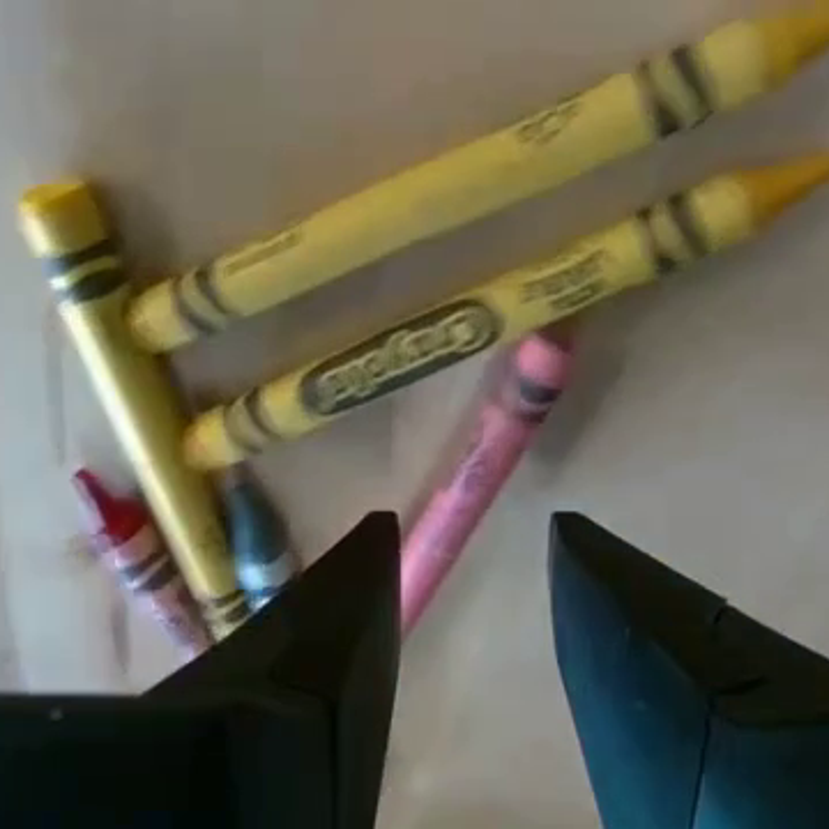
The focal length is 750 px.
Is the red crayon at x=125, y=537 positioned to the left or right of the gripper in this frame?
Left
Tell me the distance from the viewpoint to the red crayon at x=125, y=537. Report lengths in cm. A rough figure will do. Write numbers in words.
Twelve centimetres
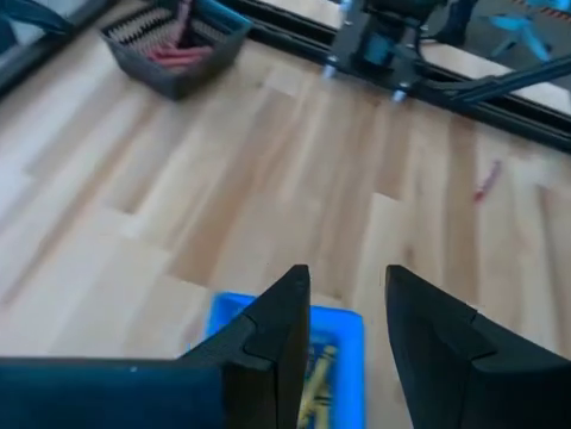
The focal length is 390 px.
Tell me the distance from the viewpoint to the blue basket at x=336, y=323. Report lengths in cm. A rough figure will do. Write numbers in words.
Thirty centimetres
